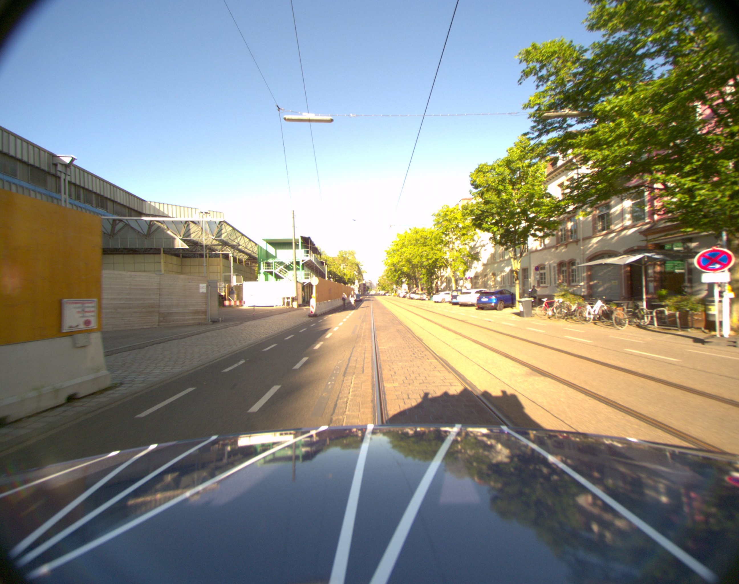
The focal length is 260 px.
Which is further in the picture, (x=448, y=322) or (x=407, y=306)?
(x=407, y=306)

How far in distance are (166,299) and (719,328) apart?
68.4ft

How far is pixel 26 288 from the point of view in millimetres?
3596

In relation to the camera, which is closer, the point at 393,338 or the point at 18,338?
the point at 18,338

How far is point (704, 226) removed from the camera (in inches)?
301

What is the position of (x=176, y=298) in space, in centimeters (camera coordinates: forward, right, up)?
(1243, -930, -19)

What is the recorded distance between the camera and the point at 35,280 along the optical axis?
3698mm

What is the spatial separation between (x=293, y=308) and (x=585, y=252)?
84.2ft

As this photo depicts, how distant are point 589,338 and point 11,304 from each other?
39.6ft

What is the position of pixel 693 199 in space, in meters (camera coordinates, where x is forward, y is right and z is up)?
(7.27, 9.03, 2.68)

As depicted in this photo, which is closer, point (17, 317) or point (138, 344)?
point (17, 317)

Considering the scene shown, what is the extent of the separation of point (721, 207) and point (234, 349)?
48.7 ft

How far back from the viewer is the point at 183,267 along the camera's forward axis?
3118 centimetres

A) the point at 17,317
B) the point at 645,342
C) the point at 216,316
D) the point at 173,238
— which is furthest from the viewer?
the point at 173,238

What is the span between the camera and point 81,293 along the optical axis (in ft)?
14.1

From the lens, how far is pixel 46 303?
382 centimetres

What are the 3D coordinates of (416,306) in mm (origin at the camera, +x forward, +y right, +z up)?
(23379, 4076, -1088)

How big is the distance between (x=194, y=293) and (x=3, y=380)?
414 inches

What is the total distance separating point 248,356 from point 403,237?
163 ft

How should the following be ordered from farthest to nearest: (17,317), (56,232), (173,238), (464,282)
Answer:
1. (464,282)
2. (173,238)
3. (56,232)
4. (17,317)

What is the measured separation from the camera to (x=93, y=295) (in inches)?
176

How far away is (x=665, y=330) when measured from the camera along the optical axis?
27.9ft

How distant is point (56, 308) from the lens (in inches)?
156
